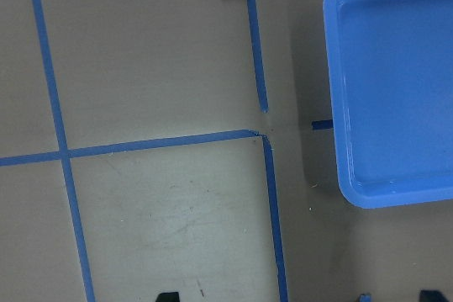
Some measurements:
shift to point the fingers at the tray at (432, 42):
6.9 inches to the right, 6.2 inches up
remaining stroke from the gripper tips to the tray at (432, 42):
12.2 inches
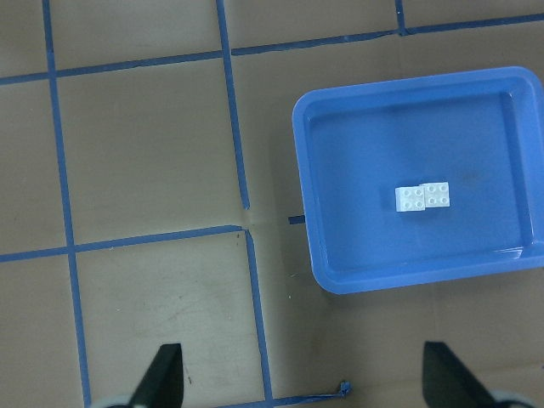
shift to point the fingers at the block at (410, 197):
6.6 inches to the right, 1.2 inches up
remaining stroke from the gripper tips to the block at (410, 197):
14.2 inches
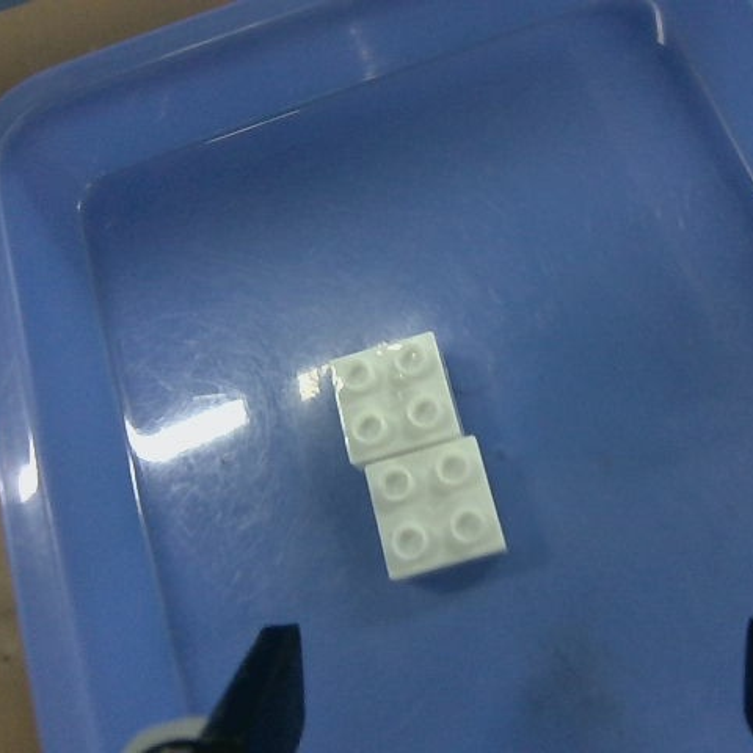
shift to point the fingers at the block at (433, 502):
0.8 inches to the left, 0.8 inches up
remaining stroke from the gripper tips to the block at (433, 502):
1.5 inches
